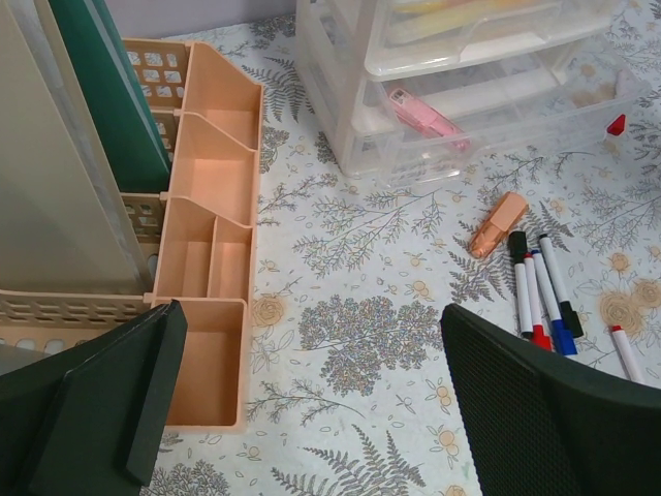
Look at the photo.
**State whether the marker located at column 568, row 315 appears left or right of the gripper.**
right

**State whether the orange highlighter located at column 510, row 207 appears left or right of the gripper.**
right

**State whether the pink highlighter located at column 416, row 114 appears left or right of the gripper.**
right

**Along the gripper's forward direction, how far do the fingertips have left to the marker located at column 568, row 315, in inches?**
5.2 in

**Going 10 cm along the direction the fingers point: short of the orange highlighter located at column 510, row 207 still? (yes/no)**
yes

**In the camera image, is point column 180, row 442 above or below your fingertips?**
below

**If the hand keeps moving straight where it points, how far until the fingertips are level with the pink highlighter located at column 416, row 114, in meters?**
0.258 m

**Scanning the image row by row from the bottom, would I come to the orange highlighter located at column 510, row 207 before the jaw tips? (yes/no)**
no

